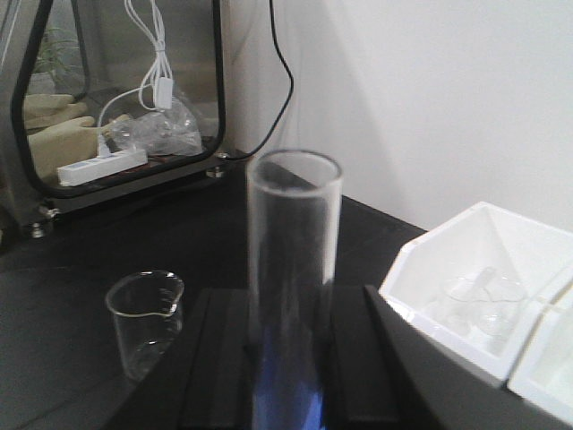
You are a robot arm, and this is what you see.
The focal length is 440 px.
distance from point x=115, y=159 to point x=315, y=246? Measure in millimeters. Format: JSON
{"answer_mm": 819}

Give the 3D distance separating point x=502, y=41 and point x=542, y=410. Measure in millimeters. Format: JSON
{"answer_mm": 469}

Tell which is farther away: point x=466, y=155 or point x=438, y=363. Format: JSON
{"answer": "point x=466, y=155"}

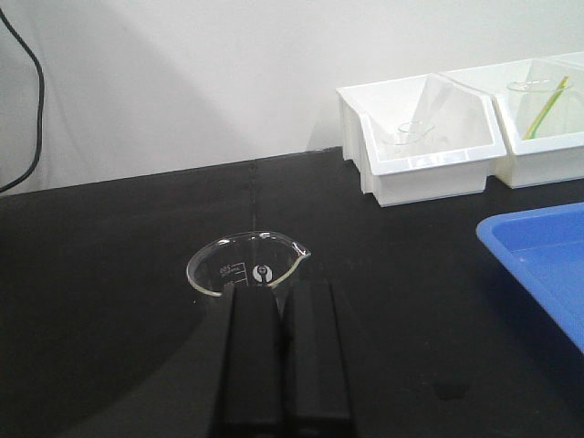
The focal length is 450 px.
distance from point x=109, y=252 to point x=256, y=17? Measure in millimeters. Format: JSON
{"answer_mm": 421}

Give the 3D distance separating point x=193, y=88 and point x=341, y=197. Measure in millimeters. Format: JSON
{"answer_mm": 325}

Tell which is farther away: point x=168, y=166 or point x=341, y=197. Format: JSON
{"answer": "point x=168, y=166"}

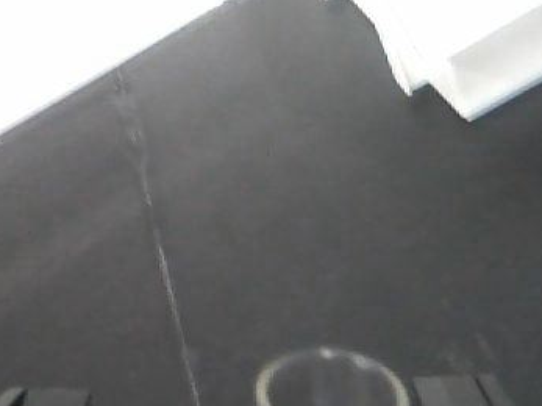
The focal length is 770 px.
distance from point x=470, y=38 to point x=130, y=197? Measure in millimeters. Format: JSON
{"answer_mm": 220}

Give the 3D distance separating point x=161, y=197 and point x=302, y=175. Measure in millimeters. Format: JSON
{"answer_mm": 89}

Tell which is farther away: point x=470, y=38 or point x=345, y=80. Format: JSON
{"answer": "point x=345, y=80"}

